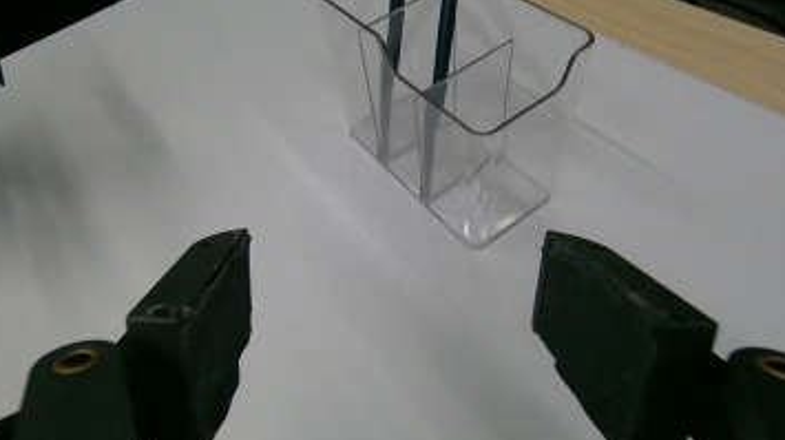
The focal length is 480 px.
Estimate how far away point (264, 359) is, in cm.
24.4
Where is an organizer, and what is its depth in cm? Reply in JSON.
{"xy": [465, 133], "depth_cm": 19.5}
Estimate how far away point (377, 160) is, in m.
0.309
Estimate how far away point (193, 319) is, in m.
0.069
